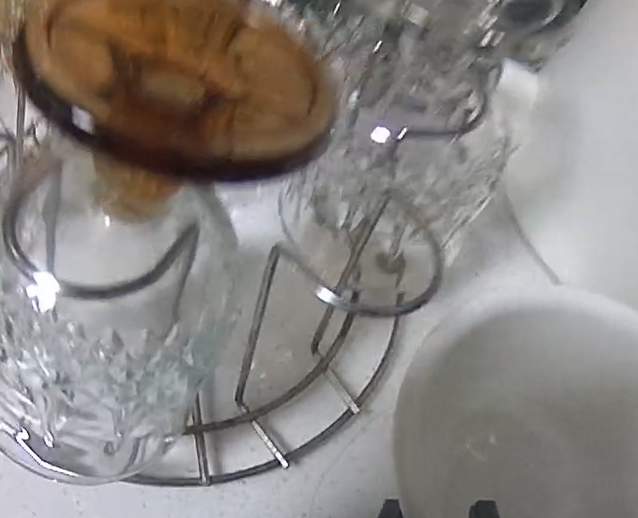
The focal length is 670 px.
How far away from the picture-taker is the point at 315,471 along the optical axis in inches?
8.49

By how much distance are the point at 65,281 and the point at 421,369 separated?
91 millimetres

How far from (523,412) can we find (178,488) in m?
0.114

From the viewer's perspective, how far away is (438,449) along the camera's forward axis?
18.4 centimetres

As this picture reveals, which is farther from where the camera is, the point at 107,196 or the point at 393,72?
the point at 393,72

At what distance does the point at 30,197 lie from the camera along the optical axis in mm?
134

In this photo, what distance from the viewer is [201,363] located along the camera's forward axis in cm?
15.0

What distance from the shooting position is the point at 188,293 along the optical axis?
140 millimetres

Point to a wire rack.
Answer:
(282, 418)

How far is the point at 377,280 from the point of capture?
253 millimetres

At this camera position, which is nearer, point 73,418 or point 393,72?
point 73,418

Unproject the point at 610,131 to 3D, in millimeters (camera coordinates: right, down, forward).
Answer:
(107, -51, 234)

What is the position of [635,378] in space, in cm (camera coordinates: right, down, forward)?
(9.8, 3.6, 19.1)

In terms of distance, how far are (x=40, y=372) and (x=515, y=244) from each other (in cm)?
22.0

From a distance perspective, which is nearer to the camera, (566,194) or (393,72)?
(393,72)

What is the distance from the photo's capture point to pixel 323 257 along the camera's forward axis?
0.771ft

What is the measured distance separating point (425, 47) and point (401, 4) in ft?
0.047

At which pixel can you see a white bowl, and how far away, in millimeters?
[559,409], 203 millimeters

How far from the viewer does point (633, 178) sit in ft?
0.755
